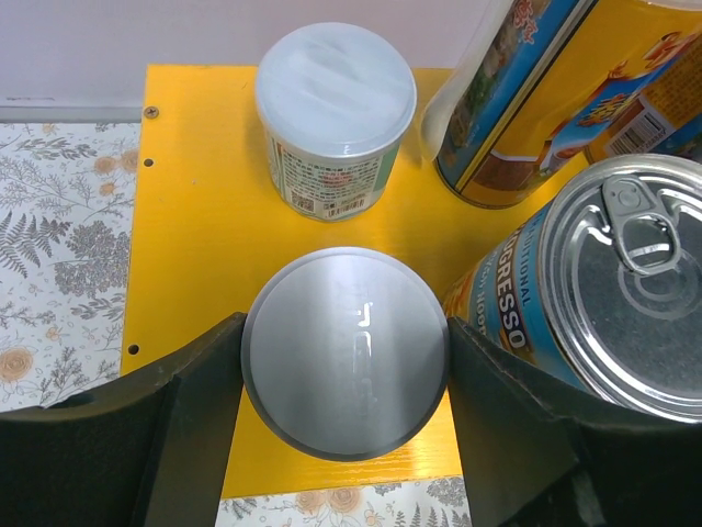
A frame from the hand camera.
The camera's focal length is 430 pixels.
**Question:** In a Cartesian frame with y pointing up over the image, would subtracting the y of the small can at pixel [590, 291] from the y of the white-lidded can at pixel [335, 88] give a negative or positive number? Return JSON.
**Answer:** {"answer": "positive"}

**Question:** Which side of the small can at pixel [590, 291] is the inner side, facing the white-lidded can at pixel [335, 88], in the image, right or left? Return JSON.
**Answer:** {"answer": "left"}

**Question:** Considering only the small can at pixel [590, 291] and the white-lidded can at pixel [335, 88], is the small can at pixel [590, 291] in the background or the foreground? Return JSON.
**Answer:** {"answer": "the foreground"}

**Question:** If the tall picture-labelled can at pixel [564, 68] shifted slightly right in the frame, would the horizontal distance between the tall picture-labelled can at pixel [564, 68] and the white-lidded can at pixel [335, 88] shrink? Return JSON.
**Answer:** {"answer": "no"}

